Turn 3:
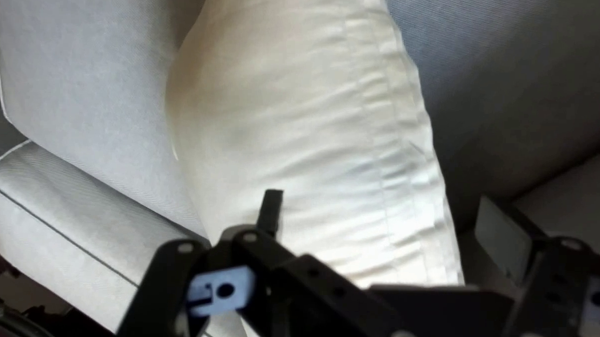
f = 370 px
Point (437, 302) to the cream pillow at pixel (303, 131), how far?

Roughly 12 cm

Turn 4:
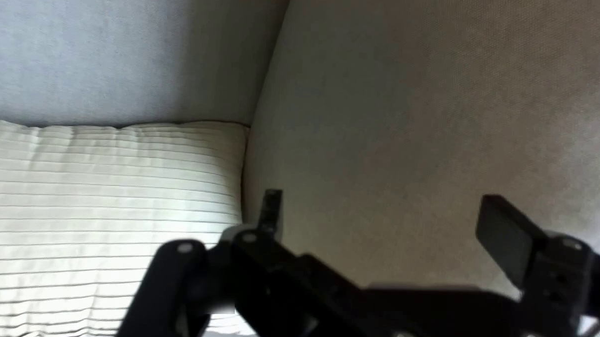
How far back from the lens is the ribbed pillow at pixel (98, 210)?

Roughly 39 cm

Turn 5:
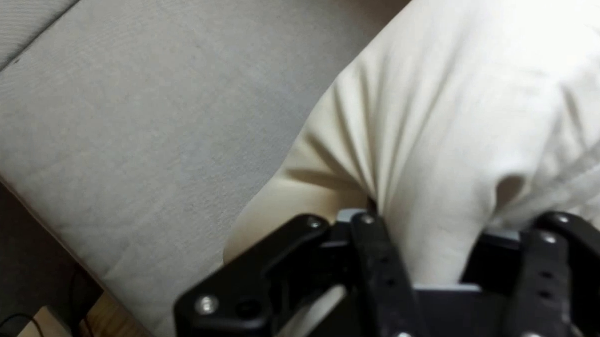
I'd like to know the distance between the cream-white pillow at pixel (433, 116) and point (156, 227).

Roughly 42 cm

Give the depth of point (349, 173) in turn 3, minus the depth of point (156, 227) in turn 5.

-28 cm

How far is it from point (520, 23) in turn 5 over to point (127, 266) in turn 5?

Roughly 49 cm

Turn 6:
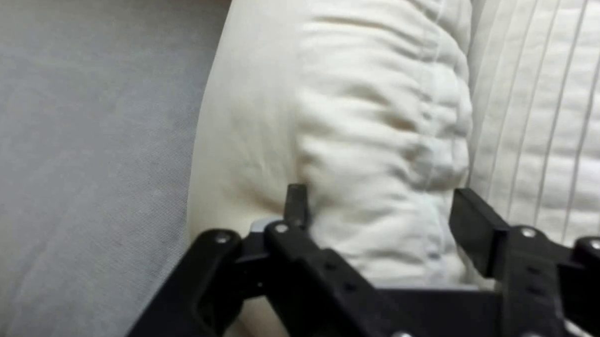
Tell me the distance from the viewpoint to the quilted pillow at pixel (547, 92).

Roughly 20 cm

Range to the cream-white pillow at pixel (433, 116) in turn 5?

Roughly 12 cm

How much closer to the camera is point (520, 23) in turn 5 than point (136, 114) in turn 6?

33 cm

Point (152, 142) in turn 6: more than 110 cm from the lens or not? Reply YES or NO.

NO

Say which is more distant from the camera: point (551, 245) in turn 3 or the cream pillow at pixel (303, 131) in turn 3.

The cream pillow at pixel (303, 131) in turn 3

